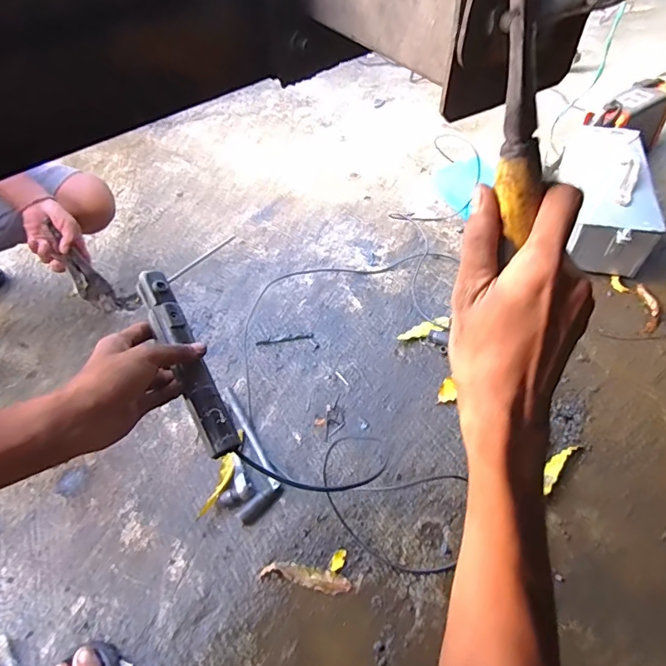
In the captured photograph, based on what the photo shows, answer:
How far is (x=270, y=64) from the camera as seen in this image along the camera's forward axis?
1.491ft

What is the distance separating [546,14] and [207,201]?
3.978 ft

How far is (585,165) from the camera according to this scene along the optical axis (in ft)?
3.350

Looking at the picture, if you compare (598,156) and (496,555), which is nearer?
(496,555)

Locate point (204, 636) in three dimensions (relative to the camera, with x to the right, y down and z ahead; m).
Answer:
(-0.172, 0.407, 0.650)

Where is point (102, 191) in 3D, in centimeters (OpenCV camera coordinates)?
(-48.7, -30.1, 102.9)

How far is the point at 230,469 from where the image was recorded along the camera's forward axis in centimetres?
79.5

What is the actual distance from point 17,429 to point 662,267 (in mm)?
1155

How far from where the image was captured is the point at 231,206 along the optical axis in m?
1.315

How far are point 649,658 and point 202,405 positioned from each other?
0.667m

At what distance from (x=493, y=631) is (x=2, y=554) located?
0.756 metres

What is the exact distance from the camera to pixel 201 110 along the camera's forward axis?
1.867 meters

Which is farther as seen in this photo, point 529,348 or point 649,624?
point 649,624

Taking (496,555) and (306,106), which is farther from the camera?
(306,106)

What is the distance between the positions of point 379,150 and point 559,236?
1.314m

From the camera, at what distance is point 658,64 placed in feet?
5.103

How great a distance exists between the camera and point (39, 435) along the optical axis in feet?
1.098

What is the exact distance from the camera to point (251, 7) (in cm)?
41.8

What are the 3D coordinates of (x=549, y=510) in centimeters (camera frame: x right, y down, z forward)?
(33.6, 27.5, 72.1)

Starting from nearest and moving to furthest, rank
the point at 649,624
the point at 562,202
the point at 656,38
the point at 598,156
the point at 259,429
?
the point at 562,202 → the point at 649,624 → the point at 259,429 → the point at 598,156 → the point at 656,38

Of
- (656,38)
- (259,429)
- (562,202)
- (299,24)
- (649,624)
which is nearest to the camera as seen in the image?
(562,202)

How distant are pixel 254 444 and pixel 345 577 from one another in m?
0.256

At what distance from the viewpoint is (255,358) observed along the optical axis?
3.063ft
